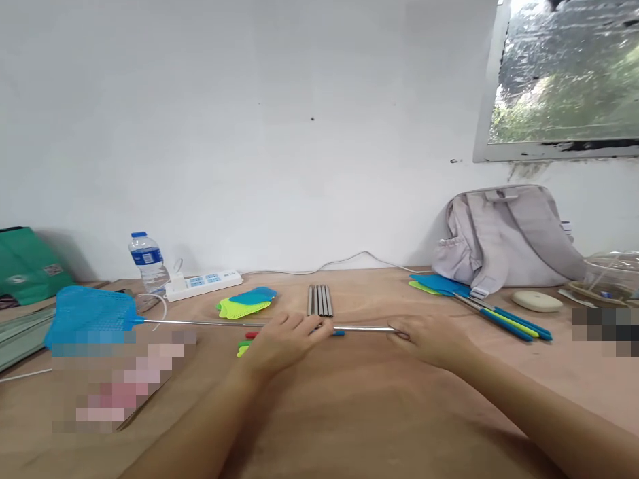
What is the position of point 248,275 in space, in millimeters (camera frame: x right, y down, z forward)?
(-239, 161, 727)

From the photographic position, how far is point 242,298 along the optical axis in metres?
0.55

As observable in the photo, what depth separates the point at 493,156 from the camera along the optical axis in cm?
70.5

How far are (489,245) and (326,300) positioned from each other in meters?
0.46

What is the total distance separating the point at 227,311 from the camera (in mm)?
490

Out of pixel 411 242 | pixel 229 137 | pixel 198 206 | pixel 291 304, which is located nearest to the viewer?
pixel 291 304

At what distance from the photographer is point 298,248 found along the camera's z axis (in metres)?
0.69

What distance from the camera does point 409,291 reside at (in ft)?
1.89

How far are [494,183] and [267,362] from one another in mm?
856

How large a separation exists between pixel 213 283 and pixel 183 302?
9.4cm

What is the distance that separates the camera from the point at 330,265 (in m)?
0.72

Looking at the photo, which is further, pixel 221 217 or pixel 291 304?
pixel 221 217

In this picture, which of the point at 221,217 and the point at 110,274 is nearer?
the point at 221,217

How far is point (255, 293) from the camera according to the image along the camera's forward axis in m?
0.58

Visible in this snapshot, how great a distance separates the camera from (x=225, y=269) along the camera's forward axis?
0.73m

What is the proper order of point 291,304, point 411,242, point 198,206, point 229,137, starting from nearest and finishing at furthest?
point 291,304 → point 229,137 → point 198,206 → point 411,242

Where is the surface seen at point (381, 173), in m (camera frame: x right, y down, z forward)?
(0.181, -0.254, 0.638)

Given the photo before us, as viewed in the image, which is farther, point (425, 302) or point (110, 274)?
point (110, 274)

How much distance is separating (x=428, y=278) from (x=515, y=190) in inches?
16.04

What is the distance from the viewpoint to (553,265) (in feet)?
1.87

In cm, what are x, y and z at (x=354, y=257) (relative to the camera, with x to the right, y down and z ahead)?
(11.4, 8.0, 72.2)

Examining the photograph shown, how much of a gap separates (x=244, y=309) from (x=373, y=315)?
0.29m

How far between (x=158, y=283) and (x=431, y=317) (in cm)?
71.2
